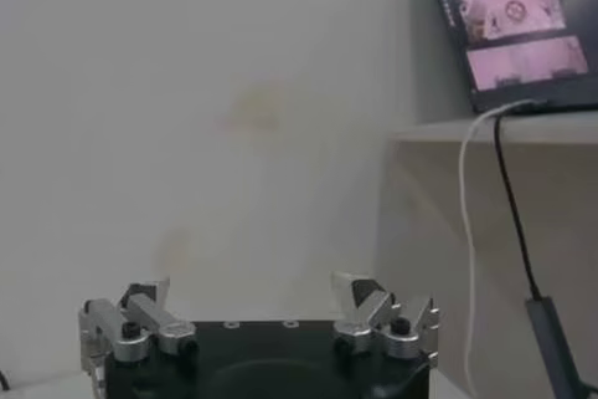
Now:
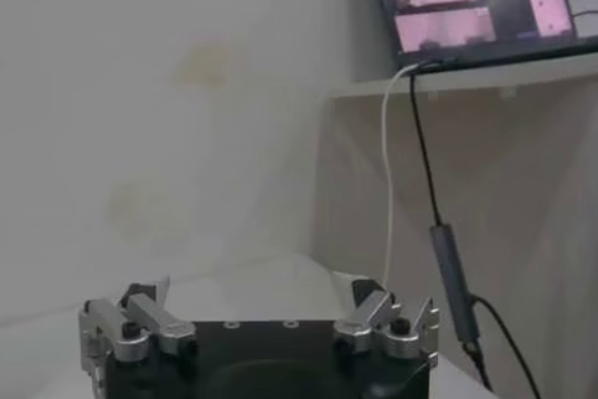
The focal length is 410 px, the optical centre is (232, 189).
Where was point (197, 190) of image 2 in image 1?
[251, 241]
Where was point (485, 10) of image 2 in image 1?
[574, 39]
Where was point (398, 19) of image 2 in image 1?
[471, 54]
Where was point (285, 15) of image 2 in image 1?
[344, 54]
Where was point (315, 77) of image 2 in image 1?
[377, 118]
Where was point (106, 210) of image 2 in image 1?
[156, 262]
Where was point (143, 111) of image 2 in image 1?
[195, 159]
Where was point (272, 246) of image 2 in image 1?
[331, 300]
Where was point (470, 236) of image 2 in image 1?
[561, 291]
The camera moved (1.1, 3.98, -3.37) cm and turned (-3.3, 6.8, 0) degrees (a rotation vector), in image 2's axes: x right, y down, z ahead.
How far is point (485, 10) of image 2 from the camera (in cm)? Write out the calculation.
In image 1: (574, 39)
Lens distortion: small
With the camera's turn undone = (574, 39) rotated by (3.3, -6.8, 0) degrees = (505, 26)
Shift in x = 505 − 485 = 20 px
Pixels from centre = 505 − 232 = 273 px
Depth = (focal length × move right − pixels from centre × move ahead) / shift = (410 × 1.1 − 273 × (-3.37)) / 20 = (451 − (-920.01)) / 20 = 1371.01 / 20 = 68.6 cm
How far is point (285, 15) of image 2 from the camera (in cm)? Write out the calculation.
In image 1: (344, 54)
Lens distortion: small
With the camera's turn undone = (344, 54) rotated by (3.3, -6.8, 0) degrees = (295, 31)
Shift in y = 31 − 15 = 16 px
Pixels from centre = 31 − 189 = -158 px
Depth = (focal length × move down − pixels from centre × move ahead) / shift = (410 × 3.98 − (-158) × (-3.37)) / 16 = (1631.8 − 532.46) / 16 = 1099.34 / 16 = 68.7 cm
